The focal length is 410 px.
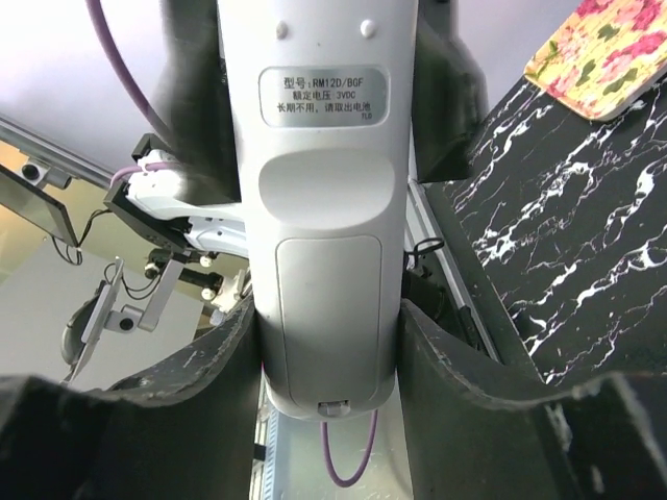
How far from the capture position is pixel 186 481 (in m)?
0.068

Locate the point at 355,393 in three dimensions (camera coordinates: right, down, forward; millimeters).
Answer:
(6, 44, 129)

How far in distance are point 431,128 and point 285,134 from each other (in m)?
0.041

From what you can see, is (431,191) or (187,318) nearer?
(431,191)

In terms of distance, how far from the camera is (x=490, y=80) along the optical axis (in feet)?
2.113

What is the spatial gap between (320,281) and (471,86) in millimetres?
61

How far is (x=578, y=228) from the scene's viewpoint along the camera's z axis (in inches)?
16.12

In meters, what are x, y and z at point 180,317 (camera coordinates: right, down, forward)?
(-1.037, 0.415, 2.693)

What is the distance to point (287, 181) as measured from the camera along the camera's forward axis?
10.1 cm

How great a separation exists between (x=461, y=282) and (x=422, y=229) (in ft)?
0.514

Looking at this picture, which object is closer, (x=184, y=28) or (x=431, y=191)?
(x=184, y=28)

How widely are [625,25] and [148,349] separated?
2.509m

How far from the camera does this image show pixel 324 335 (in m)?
0.118

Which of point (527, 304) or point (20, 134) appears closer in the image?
point (527, 304)

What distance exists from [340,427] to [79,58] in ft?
2.238

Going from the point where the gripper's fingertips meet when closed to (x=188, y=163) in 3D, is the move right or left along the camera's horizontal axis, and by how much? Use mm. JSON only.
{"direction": "left", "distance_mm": 34}

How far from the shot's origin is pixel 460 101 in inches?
3.82

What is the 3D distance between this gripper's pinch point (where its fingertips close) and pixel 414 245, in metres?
0.524

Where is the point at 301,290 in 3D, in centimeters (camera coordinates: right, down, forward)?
(-1.0, 1.0, 11.2)

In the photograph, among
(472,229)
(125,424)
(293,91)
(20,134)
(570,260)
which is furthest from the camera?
(20,134)

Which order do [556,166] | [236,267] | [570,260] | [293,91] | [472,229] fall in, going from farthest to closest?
1. [236,267]
2. [472,229]
3. [556,166]
4. [570,260]
5. [293,91]

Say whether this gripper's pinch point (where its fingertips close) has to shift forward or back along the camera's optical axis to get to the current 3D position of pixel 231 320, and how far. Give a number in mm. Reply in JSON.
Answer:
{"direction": "back", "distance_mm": 32}

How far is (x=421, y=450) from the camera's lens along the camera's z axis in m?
0.099

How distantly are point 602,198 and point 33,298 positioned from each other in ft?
7.559

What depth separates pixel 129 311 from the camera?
74.9 centimetres

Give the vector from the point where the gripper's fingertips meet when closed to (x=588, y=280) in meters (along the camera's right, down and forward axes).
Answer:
(0.234, 0.005, 0.226)

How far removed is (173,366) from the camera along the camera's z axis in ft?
0.277
